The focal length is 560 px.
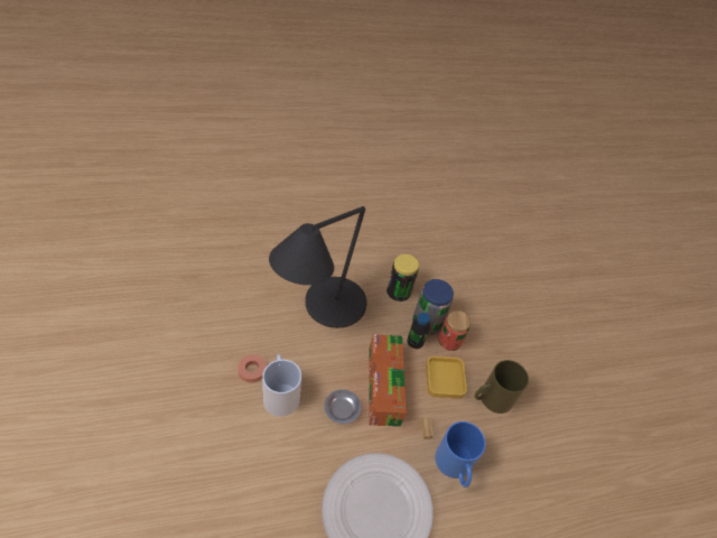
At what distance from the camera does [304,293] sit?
153.9cm

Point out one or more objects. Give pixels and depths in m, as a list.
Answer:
- bottle (419,331): 1.404 m
- jar (454,331): 1.402 m
- bowl (342,406): 1.335 m

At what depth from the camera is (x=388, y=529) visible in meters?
1.170

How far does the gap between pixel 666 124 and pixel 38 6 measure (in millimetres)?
2577

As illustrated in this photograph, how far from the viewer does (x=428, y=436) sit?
4.256 ft

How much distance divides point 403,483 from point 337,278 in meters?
0.575

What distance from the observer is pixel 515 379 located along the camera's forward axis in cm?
137.3

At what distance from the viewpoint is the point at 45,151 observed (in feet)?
5.802

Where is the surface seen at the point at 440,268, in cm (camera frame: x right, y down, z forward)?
(24.4, -0.1, 165.2)

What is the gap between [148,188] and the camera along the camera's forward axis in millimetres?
1720

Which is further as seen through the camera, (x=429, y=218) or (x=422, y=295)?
(x=429, y=218)

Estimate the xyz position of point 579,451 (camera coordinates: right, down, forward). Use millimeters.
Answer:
(535, 440, 1329)

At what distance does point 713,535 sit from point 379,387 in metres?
0.830

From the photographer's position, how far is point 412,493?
1216 mm

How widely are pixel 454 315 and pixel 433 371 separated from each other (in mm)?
152

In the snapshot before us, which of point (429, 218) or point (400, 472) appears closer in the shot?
point (400, 472)

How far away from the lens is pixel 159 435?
125.3 centimetres

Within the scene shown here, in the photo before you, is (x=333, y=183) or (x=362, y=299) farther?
(x=333, y=183)
